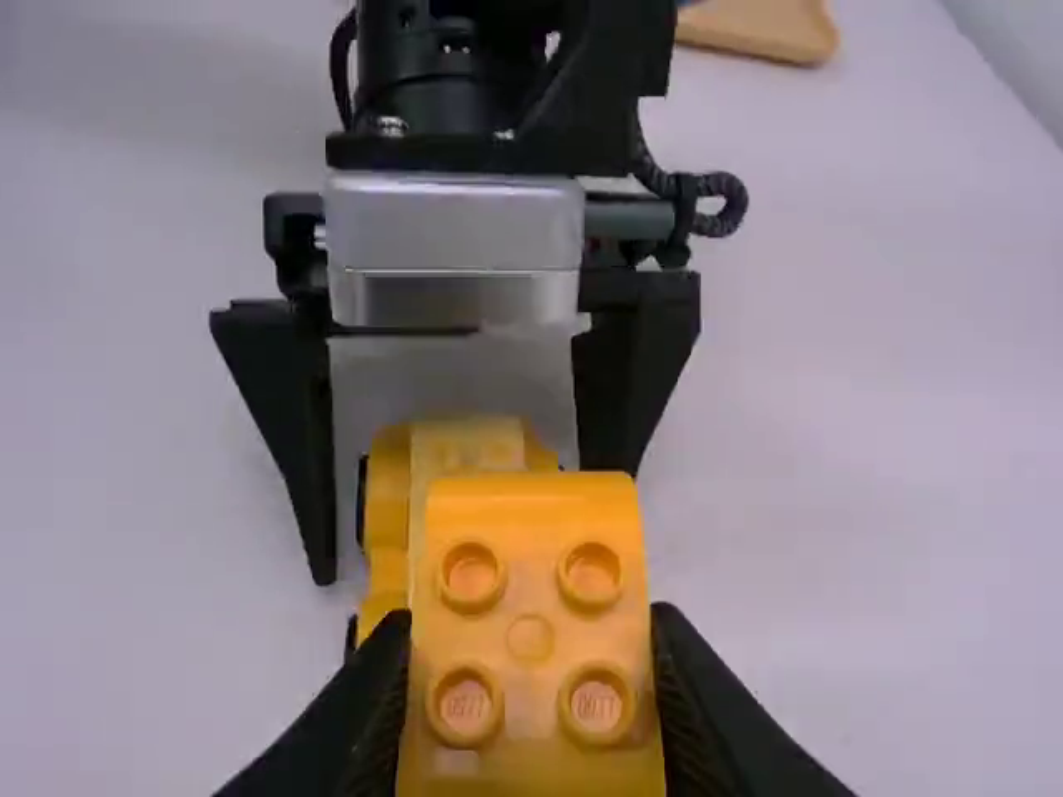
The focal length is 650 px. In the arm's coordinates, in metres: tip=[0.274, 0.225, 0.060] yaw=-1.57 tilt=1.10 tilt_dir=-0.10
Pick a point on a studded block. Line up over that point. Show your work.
Studded block: at (532, 640)
Going straight down, the gripper lands at: (538, 644)
Error right in the picture ~ -0.002 m
Error up in the picture ~ -0.001 m
Picture right, in the arm's axes = (cos(yaw), sin(yaw)) = (cos(-1.57), sin(-1.57)) = (0.001, -1.000)
Picture up, in the arm's axes = (-sin(yaw), cos(yaw)) = (1.000, 0.001)
Move = error right * picture right + error up * picture up = -0.002 * (0.001, -1.000) + (-0.001) * (1.000, 0.001) = (-0.001, 0.002) m
New position = tip + move = (0.274, 0.225) + (-0.001, 0.002) = (0.273, 0.227) m
Length of the move = sqrt((-0.001)**2 + 0.002**2) = 0.002 m
Lined up before the move (within 0.02 m)? 0.002 < 0.02, so yes
